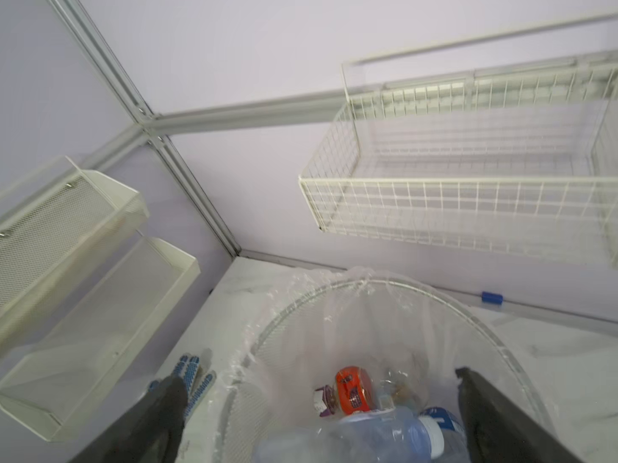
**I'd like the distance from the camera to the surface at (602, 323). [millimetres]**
It's 453 mm away.

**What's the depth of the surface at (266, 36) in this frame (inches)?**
About 15.2 in.

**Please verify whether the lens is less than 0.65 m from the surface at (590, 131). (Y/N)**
Y

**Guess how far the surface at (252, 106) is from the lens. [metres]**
Approximately 0.473 m.

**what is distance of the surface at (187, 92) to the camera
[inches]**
The surface at (187, 92) sits about 21.0 in away.

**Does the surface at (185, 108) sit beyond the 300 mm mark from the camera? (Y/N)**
Y

